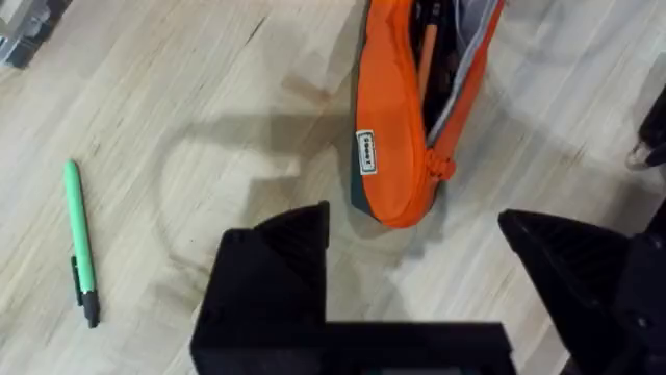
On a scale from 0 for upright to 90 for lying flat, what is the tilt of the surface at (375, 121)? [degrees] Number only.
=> 28
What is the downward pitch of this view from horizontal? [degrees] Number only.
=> 81
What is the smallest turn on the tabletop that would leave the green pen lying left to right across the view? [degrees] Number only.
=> 83
